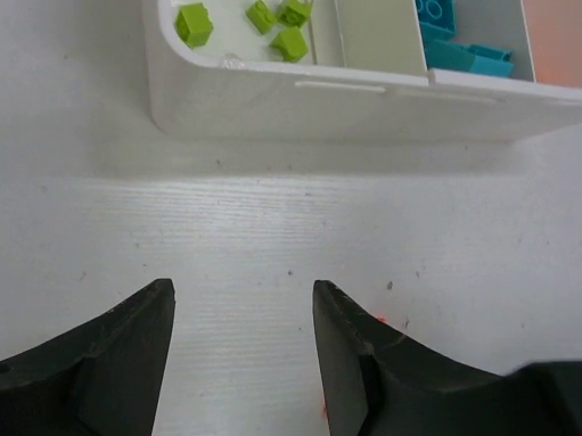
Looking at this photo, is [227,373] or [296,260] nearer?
[227,373]

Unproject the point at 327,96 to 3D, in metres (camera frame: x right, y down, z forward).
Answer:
(0.016, -0.053, 0.197)

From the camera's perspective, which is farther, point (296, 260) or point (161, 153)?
point (296, 260)

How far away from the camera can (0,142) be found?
0.200 meters

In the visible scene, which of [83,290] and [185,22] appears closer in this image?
[83,290]

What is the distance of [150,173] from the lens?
0.228 m

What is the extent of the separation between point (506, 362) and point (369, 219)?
147mm

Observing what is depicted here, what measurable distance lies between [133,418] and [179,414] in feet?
0.414

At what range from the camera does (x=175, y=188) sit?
23.3 centimetres

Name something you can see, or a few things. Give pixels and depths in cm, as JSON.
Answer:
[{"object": "green bricks", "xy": [259, 9], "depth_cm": 26.1}]

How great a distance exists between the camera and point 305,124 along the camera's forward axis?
9.42 inches

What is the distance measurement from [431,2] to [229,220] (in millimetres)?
200

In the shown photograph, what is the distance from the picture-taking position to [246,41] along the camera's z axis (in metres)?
0.264

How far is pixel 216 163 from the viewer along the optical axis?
246 millimetres

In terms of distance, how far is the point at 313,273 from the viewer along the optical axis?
0.261 m

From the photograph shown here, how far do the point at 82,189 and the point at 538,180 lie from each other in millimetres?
335

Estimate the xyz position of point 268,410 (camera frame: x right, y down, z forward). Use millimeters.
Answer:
(-12, 103, 233)

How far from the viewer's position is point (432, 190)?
1.025 ft
